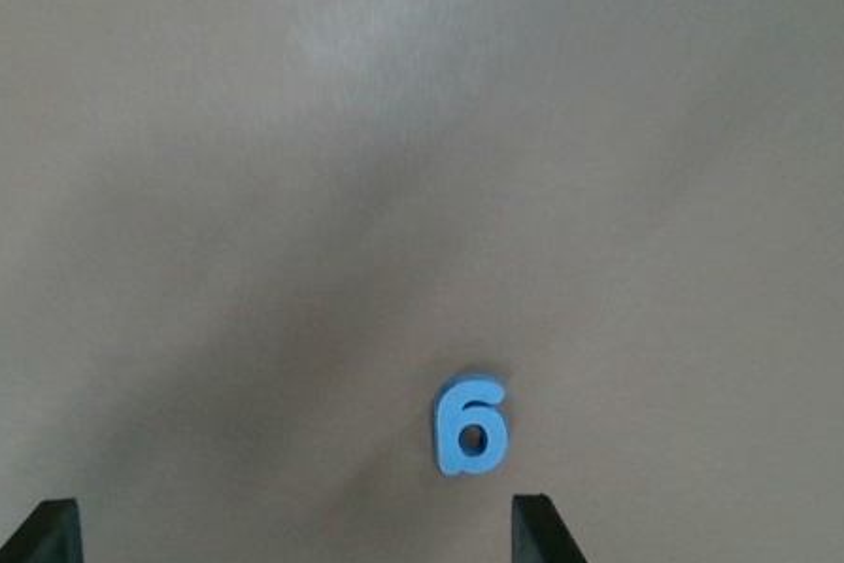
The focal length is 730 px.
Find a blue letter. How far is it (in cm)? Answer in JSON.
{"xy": [467, 401], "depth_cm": 25.4}
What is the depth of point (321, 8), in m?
0.239
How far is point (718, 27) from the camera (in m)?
0.243
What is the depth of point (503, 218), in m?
0.250
